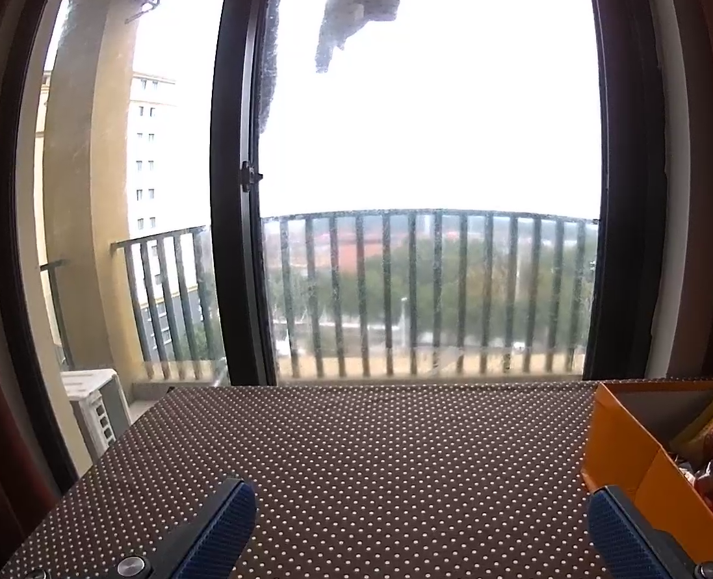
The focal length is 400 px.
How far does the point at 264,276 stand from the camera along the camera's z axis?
2.521ft

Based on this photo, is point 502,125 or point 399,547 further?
point 502,125

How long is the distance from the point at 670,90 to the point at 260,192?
0.827 metres

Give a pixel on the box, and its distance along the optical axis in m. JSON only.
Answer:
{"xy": [645, 475], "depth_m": 0.229}

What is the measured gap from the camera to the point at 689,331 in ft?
1.851

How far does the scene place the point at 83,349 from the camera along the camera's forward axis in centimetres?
210.9

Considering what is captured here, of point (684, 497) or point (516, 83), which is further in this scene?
point (516, 83)

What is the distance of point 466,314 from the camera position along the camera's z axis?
77.9 centimetres

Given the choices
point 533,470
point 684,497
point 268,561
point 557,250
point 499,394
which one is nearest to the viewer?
point 684,497

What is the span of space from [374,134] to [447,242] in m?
0.251

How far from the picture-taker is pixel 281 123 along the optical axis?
71.4 centimetres

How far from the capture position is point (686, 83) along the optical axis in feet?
1.599

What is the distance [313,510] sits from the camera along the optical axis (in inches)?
13.66

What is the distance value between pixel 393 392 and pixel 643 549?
0.549 metres

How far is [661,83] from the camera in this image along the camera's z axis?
0.558 m

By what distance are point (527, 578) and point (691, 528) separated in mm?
140

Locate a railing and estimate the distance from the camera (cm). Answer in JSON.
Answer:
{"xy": [430, 286], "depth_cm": 77.4}

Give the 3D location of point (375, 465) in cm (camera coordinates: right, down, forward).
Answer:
(1.8, 19.5, 41.7)

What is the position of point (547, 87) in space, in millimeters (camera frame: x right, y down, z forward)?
(348, -419, 657)
